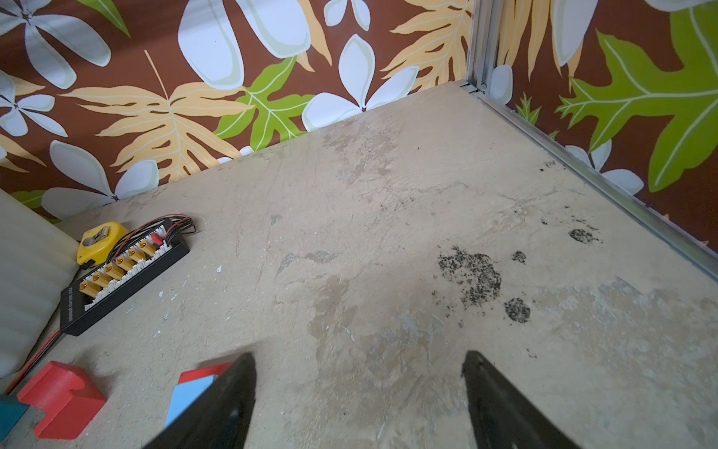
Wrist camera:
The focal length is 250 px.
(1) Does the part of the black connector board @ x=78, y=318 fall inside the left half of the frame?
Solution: Yes
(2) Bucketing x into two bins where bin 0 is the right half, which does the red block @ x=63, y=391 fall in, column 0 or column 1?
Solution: Column 1
